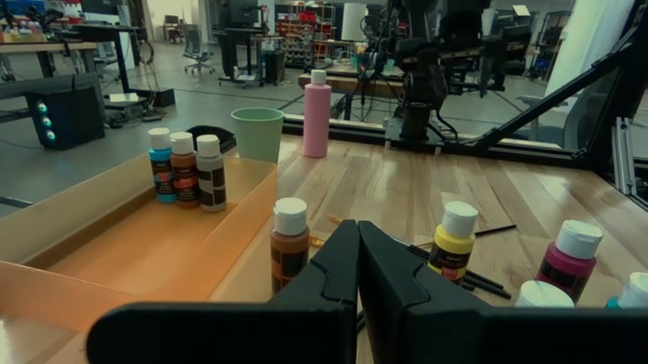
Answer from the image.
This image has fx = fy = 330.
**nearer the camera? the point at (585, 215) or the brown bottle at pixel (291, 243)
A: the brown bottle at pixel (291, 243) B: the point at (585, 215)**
A: the brown bottle at pixel (291, 243)

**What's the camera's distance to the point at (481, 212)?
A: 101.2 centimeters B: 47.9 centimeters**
B: 47.9 centimeters

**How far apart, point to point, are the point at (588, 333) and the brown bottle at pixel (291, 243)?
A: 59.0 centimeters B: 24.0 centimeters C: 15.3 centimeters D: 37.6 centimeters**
B: 24.0 centimeters

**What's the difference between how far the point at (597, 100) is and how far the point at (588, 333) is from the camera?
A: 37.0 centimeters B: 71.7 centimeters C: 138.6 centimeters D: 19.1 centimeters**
B: 71.7 centimeters

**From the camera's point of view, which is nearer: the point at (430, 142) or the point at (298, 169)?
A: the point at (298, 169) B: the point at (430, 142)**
A: the point at (298, 169)

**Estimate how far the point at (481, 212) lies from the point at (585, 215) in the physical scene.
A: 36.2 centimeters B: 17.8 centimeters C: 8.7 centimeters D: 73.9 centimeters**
B: 17.8 centimeters

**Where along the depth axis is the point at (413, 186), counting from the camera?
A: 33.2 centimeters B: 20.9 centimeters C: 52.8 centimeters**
C: 52.8 centimeters

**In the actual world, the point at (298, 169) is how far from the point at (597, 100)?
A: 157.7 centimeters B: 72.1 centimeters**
B: 72.1 centimeters

